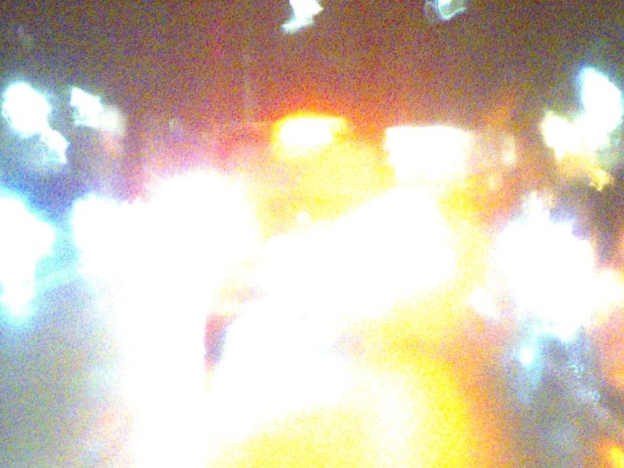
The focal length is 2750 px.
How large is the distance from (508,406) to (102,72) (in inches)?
2390

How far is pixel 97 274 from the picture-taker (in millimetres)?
50104

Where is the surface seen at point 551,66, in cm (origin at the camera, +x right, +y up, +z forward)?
(589, 411, 6765)

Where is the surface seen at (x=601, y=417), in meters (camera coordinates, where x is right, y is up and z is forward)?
(1.92, -1.21, 18.15)

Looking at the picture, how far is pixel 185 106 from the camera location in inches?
2573

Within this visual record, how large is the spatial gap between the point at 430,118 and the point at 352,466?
6236 centimetres

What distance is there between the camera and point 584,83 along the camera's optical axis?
222 feet

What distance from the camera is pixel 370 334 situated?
23.1 metres

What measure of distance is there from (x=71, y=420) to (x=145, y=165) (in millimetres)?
61002

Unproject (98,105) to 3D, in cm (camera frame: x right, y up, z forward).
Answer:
(-507, 303, 6545)

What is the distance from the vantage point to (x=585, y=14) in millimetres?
67269

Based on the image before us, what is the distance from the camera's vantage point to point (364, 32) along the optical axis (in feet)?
252

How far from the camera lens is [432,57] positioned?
76733 mm

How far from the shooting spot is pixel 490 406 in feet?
61.0

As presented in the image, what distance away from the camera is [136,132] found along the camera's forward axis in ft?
215
